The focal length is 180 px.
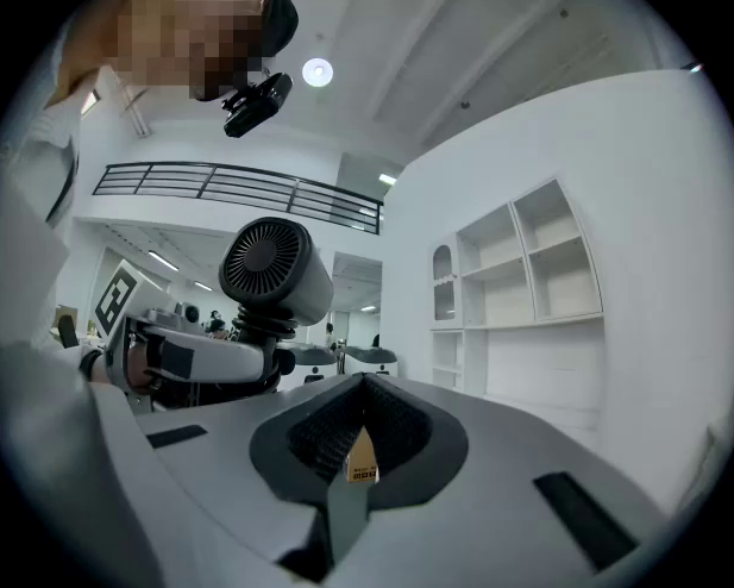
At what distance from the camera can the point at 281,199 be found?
2771mm

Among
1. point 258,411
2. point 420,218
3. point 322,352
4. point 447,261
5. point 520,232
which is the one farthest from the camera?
point 420,218

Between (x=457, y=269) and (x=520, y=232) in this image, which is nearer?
(x=520, y=232)

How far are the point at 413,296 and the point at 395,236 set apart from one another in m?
1.07

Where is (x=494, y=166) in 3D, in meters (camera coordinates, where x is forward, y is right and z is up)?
(1.111, 1.066, 1.064)

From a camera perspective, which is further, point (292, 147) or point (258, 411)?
point (292, 147)

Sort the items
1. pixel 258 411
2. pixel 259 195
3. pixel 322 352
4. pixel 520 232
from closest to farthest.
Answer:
pixel 258 411, pixel 520 232, pixel 322 352, pixel 259 195

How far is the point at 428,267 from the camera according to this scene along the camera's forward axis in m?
1.39

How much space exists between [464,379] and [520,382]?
349mm

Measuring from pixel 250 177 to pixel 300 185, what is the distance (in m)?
0.99

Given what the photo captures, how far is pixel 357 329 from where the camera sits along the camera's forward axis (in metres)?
5.79

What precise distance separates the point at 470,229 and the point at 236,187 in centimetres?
373.0

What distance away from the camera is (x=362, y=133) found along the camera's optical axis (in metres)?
3.04

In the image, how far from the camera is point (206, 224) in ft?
7.32

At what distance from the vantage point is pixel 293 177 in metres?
2.87

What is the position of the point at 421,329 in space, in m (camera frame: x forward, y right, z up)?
(1.671, 0.526, -0.340)

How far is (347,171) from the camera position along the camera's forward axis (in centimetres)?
353.6

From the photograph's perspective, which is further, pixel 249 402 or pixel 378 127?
pixel 378 127

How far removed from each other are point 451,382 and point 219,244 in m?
3.88

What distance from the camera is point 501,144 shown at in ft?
3.38

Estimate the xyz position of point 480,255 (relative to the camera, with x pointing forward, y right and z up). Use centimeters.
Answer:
(118.3, 83.7, 28.3)

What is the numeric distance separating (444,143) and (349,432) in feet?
8.95

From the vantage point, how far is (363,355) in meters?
1.87
